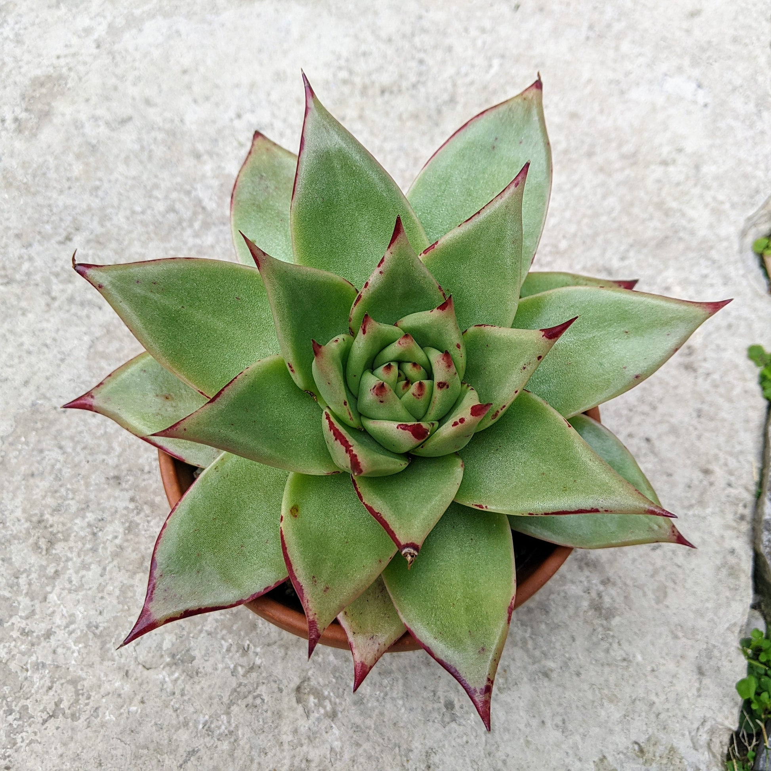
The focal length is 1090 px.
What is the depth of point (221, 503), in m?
0.35
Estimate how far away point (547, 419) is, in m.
0.34
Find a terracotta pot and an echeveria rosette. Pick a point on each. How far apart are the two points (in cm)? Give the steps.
Terracotta pot: pixel (334, 635), depth: about 38.0 cm
Echeveria rosette: pixel (386, 390), depth: about 32.8 cm
Gap in the image plane: about 8.8 cm
Depth gap = 38.0 - 32.8 = 5.2 cm
Distance = sqrt(gap in the image plane^2 + depth gap^2) = sqrt(8.8^2 + 5.2^2) = 10.2 cm
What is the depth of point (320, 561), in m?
0.33
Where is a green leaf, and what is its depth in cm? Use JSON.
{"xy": [460, 598], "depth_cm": 34.3}
